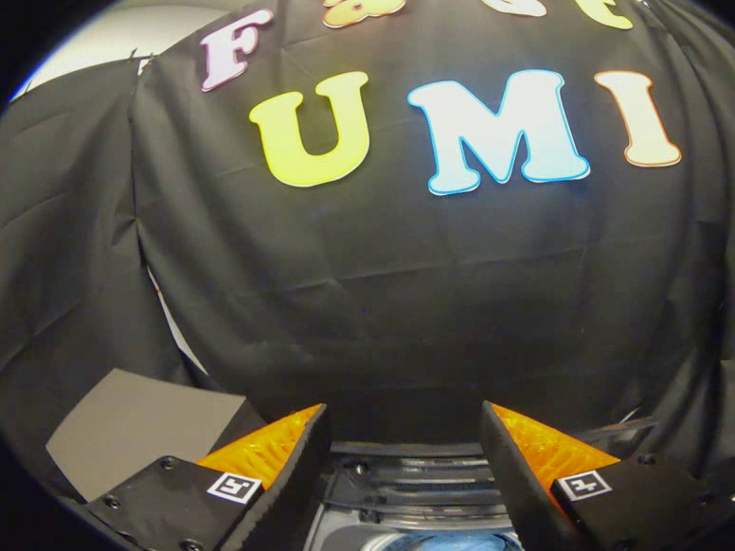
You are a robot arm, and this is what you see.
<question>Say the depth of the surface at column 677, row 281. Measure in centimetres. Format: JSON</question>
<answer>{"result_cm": 49.1}</answer>
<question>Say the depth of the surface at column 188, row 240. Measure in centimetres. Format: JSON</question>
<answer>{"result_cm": 79.2}</answer>
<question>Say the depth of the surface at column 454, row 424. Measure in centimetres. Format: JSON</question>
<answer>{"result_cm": 83.3}</answer>
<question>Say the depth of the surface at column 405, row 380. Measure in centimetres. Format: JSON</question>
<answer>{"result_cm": 81.5}</answer>
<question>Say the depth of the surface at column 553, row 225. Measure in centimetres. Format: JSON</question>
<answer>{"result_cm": 56.5}</answer>
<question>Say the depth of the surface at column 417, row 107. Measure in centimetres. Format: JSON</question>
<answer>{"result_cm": 57.8}</answer>
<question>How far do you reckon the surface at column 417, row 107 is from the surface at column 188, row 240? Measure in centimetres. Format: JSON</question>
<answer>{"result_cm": 72.2}</answer>
